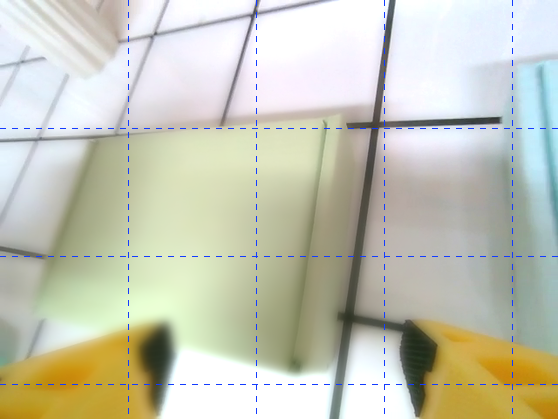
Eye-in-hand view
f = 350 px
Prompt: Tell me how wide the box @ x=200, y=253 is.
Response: 10.4 centimetres.

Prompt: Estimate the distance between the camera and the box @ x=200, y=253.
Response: 15.0 centimetres.

